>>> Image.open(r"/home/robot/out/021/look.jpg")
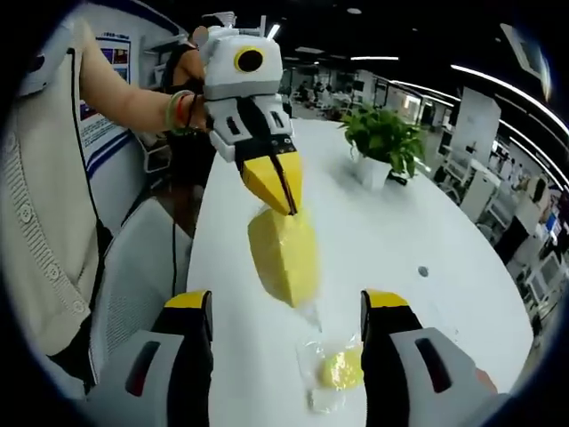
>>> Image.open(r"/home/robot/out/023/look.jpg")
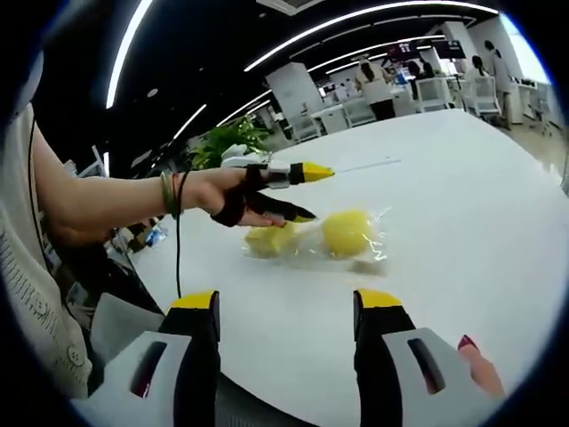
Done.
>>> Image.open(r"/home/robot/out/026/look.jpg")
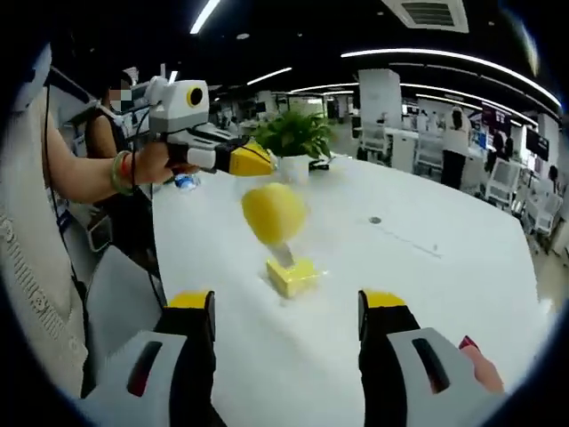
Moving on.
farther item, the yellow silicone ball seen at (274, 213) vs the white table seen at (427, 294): The white table.
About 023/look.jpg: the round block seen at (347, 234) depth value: 261 millimeters.
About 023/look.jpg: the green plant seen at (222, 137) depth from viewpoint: 753 millimeters.
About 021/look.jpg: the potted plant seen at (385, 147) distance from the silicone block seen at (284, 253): 615 millimeters.
